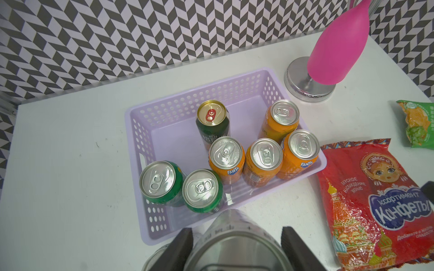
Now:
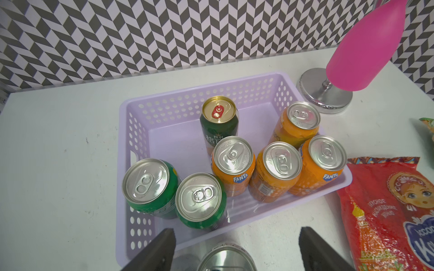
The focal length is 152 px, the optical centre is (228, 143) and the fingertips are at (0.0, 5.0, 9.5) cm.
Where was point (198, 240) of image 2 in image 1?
[203, 221]
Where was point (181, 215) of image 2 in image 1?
[188, 203]
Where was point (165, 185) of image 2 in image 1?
[173, 182]
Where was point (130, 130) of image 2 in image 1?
[136, 135]
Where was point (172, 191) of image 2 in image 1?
[179, 185]
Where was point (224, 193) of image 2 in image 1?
[220, 184]
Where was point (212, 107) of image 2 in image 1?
[205, 111]
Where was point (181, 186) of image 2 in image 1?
[186, 181]
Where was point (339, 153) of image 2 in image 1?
[313, 144]
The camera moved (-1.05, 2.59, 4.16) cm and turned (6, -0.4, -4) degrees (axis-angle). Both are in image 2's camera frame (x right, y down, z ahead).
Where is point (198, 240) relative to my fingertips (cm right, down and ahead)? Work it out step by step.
Same point in image 1: (203, 221)
Lens distortion: small
With the camera's turn undone = (203, 221) rotated by (-6, 0.4, 4) degrees = (196, 240)
Shift in x = 196 - 198 = -2 px, too small to triangulate
Depth by eye ≈ 19.6 cm
Right of the camera ≈ -3.9 cm
Down from the camera ≈ 11.6 cm
From the fingertips = (right, down, depth) - fingertips = (-3.9, 11.6, 19.6) - (0.0, 5.0, 9.5) = (-3.9, 6.6, 10.1) cm
Is that point where the fingertips would close? no
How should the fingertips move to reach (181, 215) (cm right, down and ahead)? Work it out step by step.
Same point in image 1: (188, 203)
Lens distortion: small
With the camera's turn undone = (188, 203) rotated by (-6, 0.4, 4) degrees = (182, 219)
Shift in y = 219 - 215 = 4 px, too small to triangulate
Depth by eye ≈ 16.9 cm
Right of the camera ≈ -5.2 cm
Down from the camera ≈ 7.5 cm
From the fingertips = (right, down, depth) - fingertips = (-5.2, 7.5, 16.9) - (0.0, 5.0, 9.5) = (-5.2, 2.5, 7.4) cm
Is that point where the fingertips would close? no
